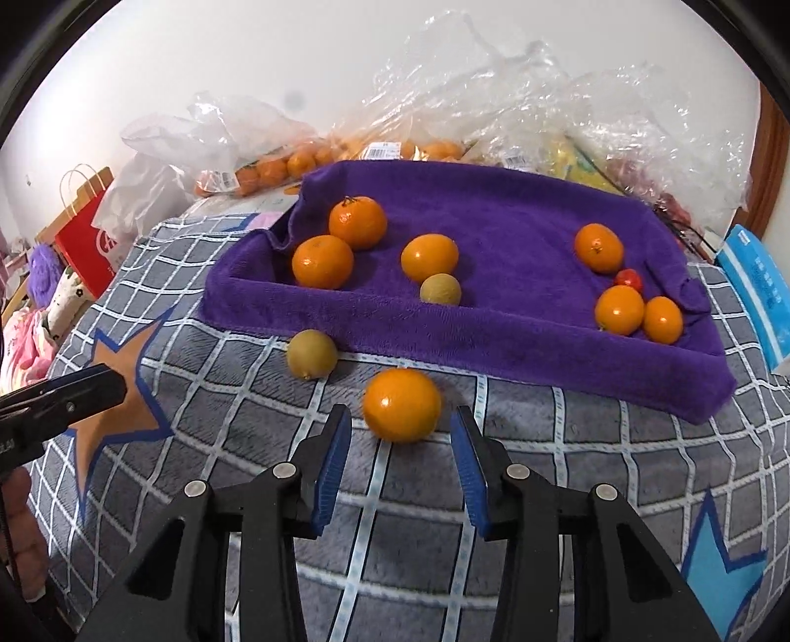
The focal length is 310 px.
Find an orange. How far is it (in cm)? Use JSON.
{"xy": [401, 402], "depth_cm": 12.3}
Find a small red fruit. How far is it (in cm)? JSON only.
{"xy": [629, 277], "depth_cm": 16.8}
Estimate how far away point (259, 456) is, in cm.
13.2
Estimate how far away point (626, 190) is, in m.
0.239
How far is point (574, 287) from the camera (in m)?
0.190
